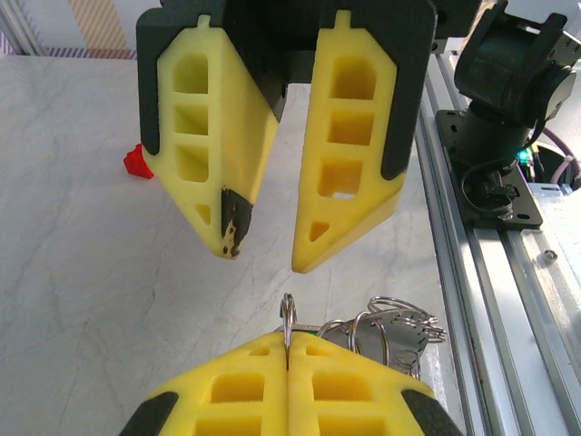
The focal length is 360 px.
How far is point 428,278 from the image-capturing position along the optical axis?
0.300 metres

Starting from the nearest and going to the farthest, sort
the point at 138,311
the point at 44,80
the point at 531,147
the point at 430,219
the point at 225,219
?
the point at 225,219 → the point at 138,311 → the point at 430,219 → the point at 531,147 → the point at 44,80

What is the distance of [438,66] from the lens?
0.573 meters

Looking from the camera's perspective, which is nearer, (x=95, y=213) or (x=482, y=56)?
(x=482, y=56)

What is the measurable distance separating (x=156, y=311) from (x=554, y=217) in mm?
376

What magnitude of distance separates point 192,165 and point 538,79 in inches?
12.13

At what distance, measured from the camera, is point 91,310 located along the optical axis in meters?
0.286

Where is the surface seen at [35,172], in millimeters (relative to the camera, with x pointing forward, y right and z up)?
(411, -291, 55)

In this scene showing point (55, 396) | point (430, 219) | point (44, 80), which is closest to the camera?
point (55, 396)

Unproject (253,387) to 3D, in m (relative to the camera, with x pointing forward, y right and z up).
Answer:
(0.072, -0.006, -0.034)

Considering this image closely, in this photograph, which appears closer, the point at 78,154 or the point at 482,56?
the point at 482,56

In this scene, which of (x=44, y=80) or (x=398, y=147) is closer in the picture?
(x=398, y=147)

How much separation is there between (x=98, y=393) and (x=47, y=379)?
1.63 inches

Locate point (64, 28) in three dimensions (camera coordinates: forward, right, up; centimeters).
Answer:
(67.8, -42.4, 36.6)

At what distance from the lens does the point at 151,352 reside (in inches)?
10.27

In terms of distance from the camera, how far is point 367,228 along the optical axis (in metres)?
0.094

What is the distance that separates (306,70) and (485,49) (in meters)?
0.243

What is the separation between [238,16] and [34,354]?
0.285m

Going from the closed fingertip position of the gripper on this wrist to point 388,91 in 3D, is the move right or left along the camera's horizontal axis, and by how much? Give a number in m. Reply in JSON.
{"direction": "right", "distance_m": 0.023}

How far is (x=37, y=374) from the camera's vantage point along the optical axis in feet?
0.827

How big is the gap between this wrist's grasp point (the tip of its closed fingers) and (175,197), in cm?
5.3

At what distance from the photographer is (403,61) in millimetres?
80

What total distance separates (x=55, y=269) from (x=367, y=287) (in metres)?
0.273

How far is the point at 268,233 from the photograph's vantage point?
33.8 cm

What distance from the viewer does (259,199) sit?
1.215 ft

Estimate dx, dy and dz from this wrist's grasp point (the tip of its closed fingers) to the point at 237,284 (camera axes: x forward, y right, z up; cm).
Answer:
(20.7, -4.1, -2.0)

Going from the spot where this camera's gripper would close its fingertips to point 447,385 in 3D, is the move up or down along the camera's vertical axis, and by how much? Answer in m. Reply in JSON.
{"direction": "down", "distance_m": 0.078}
